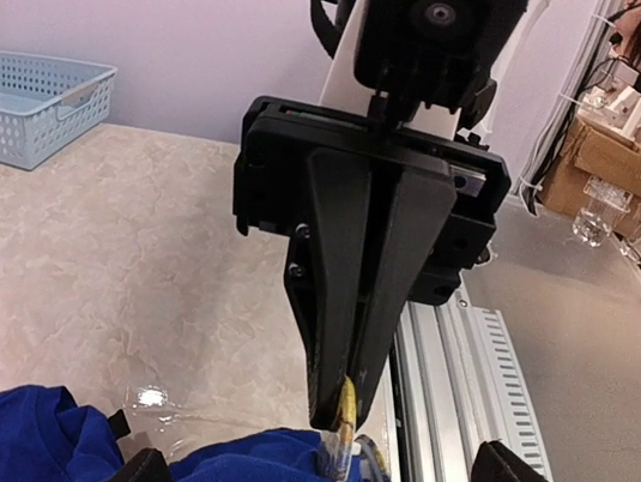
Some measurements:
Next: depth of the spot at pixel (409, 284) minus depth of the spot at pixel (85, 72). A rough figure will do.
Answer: -430 mm
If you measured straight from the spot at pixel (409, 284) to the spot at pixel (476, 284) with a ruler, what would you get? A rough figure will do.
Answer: 386 mm
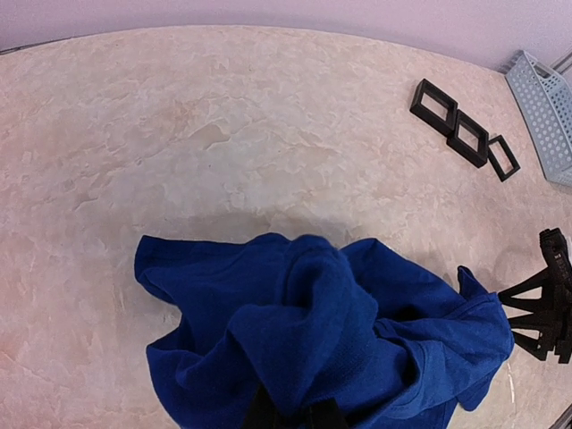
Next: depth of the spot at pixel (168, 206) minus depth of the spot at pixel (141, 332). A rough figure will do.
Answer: 43 mm
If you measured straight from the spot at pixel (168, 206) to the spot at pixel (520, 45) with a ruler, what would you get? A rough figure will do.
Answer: 741 mm
